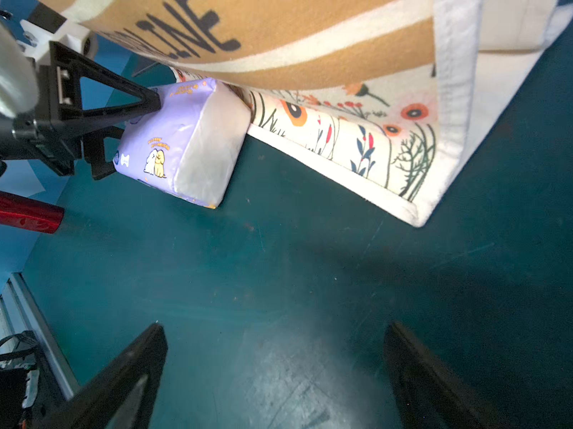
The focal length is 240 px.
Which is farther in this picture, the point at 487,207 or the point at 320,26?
the point at 487,207

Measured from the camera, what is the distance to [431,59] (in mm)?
92

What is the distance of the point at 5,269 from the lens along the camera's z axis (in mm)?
435

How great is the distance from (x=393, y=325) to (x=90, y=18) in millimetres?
222

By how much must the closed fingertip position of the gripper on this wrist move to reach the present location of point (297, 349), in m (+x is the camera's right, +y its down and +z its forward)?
(0.009, 0.032, 0.062)

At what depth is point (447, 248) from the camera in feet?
0.459

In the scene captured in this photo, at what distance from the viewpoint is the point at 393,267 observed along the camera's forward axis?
0.149 meters

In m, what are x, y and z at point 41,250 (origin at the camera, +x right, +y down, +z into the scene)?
(-0.461, 0.063, 0.417)

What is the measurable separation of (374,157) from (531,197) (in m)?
0.079

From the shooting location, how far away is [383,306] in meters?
0.144

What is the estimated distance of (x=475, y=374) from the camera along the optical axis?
0.120 m

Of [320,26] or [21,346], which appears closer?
[320,26]

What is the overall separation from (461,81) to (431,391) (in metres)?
0.103

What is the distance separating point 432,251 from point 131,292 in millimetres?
280

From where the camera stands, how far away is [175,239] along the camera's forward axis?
24.7 cm

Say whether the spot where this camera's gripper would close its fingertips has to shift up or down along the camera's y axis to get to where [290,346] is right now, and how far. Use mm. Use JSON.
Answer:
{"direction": "down", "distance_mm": 32}

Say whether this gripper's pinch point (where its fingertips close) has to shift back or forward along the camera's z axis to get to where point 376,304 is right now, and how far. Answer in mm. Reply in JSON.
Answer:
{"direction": "forward", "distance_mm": 50}

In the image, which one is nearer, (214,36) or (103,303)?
(214,36)

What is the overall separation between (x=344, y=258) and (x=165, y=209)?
213 mm

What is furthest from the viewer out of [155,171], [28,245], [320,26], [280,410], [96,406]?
[28,245]

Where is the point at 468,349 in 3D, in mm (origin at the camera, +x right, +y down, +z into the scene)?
(86, 60, 123)

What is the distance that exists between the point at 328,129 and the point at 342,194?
0.161 feet

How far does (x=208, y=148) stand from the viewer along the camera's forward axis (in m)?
0.203

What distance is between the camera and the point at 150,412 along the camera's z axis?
0.089 meters

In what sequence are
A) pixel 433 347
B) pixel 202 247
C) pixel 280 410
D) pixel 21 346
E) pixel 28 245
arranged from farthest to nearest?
pixel 28 245 → pixel 21 346 → pixel 202 247 → pixel 280 410 → pixel 433 347

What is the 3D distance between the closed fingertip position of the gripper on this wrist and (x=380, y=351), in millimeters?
71

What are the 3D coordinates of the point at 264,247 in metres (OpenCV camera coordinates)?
(-0.019, 0.024, 0.194)
